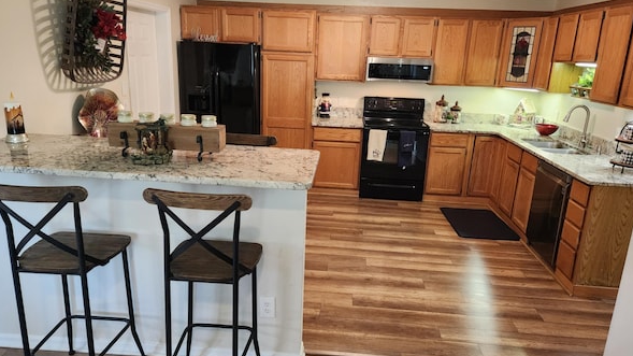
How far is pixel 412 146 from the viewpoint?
5.05 m

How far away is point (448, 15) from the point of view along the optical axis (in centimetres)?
523

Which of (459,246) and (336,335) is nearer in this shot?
(336,335)

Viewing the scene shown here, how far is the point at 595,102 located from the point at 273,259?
3.24m

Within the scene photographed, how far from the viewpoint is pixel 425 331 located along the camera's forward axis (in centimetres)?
278

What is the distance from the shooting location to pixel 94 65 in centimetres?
293

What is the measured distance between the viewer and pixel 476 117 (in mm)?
5578

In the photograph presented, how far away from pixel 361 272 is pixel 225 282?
180 cm

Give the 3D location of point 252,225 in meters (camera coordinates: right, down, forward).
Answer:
(-0.32, 0.24, 2.24)

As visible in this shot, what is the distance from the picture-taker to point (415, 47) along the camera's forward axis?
5121 millimetres

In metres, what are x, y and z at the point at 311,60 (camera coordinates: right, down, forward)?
(-0.06, -1.31, 5.02)

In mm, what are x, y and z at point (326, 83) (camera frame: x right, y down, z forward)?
(123, -1193, 5641)

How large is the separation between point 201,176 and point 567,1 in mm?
4829

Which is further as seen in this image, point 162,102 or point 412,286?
point 162,102

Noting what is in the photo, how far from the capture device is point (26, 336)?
2.09m

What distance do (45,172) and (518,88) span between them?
15.3 feet

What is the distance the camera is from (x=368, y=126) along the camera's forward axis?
202 inches

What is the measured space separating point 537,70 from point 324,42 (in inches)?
91.9

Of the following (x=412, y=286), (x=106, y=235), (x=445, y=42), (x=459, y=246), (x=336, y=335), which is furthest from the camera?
(x=445, y=42)

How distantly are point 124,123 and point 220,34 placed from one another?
10.1ft

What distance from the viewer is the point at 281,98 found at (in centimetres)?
511

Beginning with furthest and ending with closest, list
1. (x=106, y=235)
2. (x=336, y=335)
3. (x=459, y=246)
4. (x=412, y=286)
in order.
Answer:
(x=459, y=246)
(x=412, y=286)
(x=336, y=335)
(x=106, y=235)

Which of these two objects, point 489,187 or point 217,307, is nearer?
point 217,307
